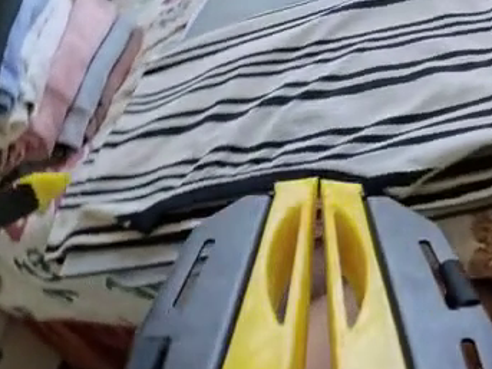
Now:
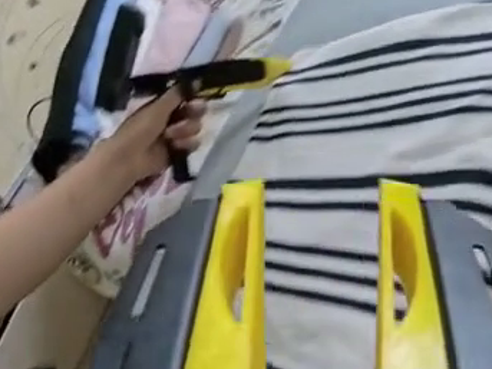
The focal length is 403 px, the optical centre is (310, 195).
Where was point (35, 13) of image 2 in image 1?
out of view
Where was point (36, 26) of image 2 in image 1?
out of view
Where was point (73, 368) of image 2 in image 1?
out of view
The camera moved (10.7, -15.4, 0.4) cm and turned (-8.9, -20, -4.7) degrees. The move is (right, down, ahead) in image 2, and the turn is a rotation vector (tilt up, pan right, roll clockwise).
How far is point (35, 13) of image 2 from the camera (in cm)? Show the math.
Same point in image 1: out of view, so can't triangulate
Estimated depth ≈ 113.9 cm
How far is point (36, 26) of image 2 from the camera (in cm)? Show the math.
Same point in image 1: out of view, so can't triangulate
Estimated depth ≈ 114.5 cm
